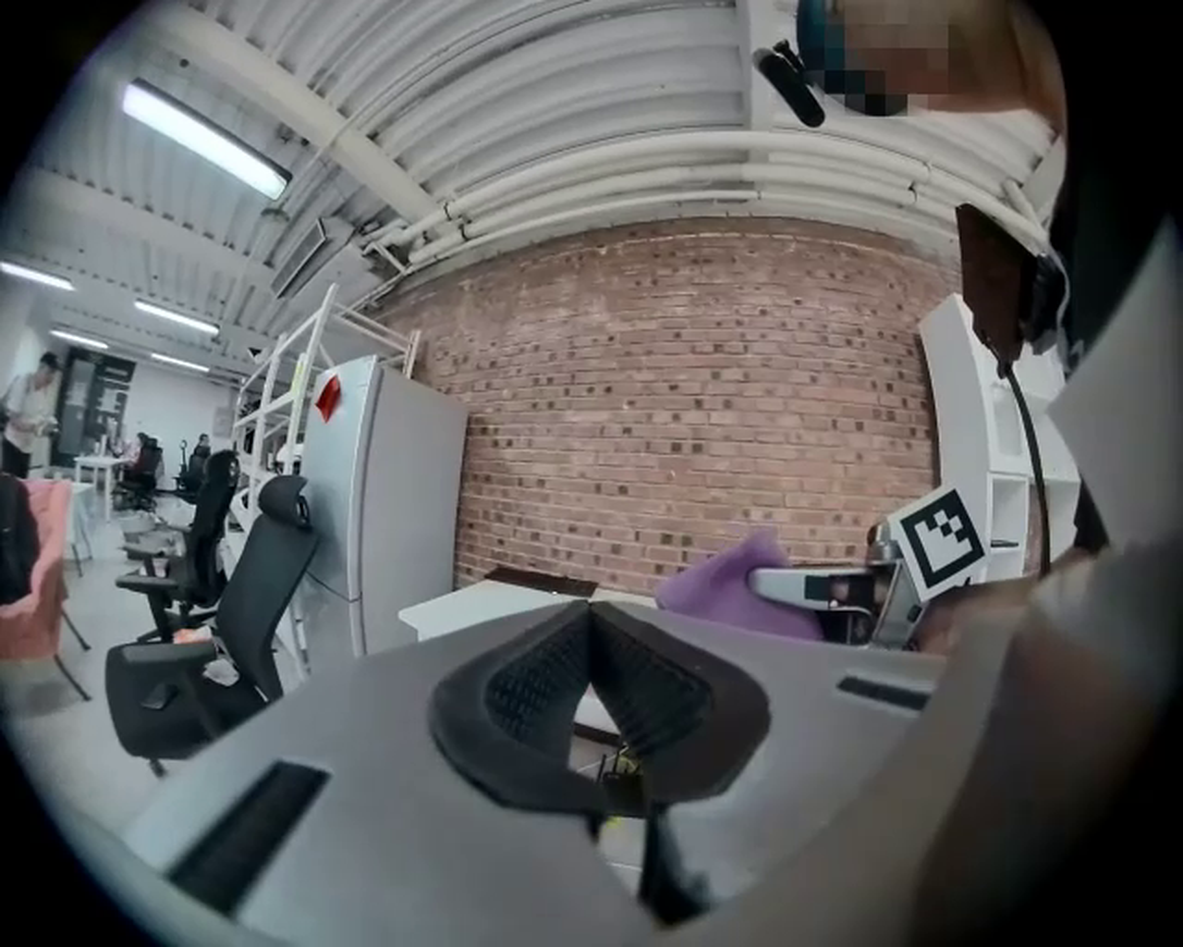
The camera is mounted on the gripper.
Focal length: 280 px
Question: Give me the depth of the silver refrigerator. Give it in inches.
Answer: 33.7

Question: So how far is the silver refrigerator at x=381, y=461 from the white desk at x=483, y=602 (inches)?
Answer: 23.8

